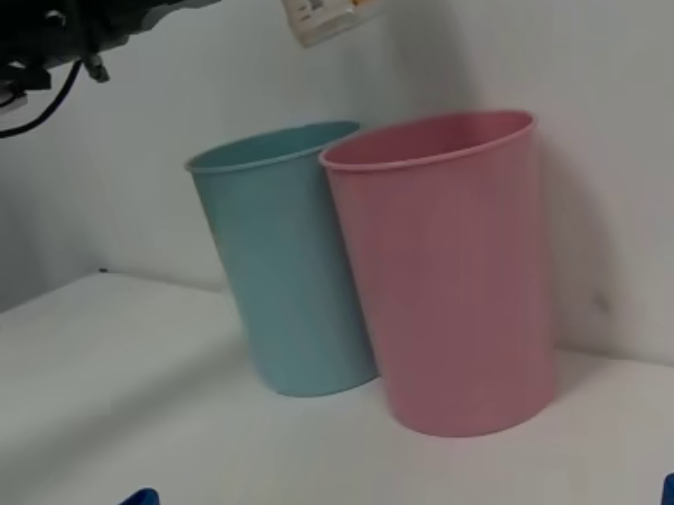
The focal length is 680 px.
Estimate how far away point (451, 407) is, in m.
0.522
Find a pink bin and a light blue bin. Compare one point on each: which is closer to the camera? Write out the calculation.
Pink bin: at (445, 244), depth ~ 45.2 cm
Light blue bin: at (272, 218), depth ~ 54.4 cm
Depths: 45.2 < 54.4
Answer: pink bin
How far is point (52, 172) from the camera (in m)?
1.120
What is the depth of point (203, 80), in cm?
77.8
